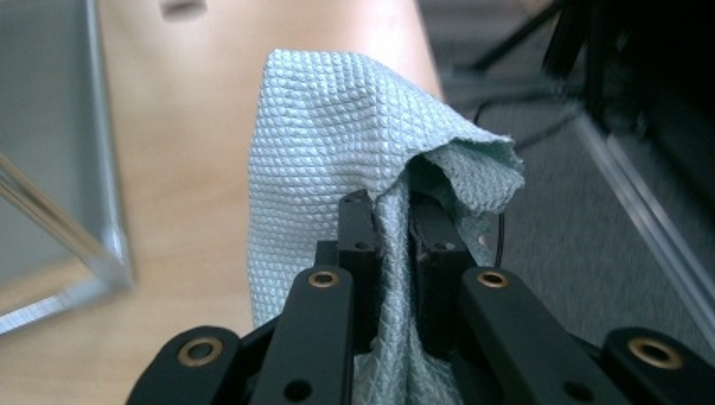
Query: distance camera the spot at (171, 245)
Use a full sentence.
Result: The camera is separated from the spot at (171, 245) by 8 inches.
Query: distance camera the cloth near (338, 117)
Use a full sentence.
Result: The camera is separated from the cloth near (338, 117) by 4 inches.
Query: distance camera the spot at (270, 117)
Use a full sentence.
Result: The camera is separated from the spot at (270, 117) by 4 inches.
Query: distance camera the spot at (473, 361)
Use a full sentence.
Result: The camera is separated from the spot at (473, 361) by 3 inches.
